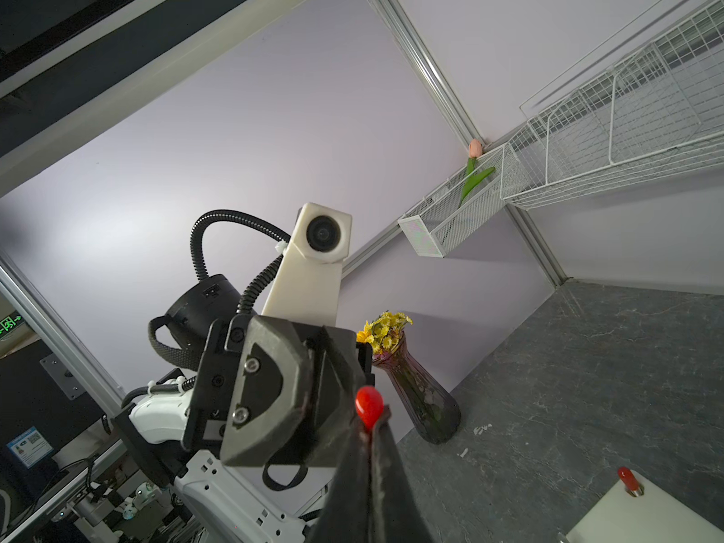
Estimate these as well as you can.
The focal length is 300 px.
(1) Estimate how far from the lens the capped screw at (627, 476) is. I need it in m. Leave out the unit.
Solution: 0.273
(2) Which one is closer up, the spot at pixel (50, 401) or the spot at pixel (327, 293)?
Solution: spot at pixel (327, 293)
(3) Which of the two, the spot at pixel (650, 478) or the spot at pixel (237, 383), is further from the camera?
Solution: spot at pixel (650, 478)
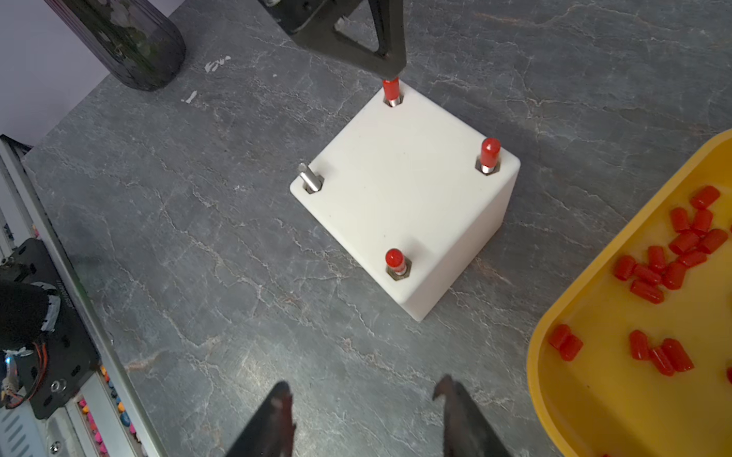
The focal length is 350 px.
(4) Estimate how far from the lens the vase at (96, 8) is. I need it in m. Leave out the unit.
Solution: 0.374
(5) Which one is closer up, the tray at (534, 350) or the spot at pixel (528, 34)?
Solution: tray at (534, 350)
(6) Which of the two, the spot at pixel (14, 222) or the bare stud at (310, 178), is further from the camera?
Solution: spot at pixel (14, 222)
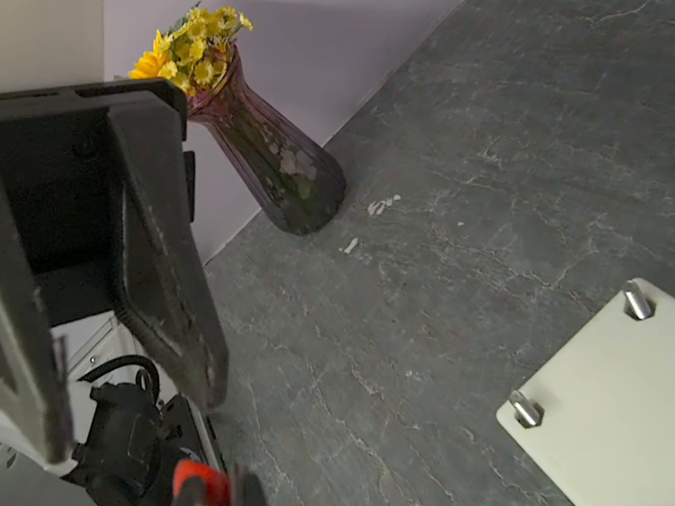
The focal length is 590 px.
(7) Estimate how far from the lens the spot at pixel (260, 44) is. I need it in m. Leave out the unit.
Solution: 0.711
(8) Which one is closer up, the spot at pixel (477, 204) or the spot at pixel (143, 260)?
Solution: spot at pixel (143, 260)
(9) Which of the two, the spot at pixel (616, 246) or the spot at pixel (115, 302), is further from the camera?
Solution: spot at pixel (616, 246)
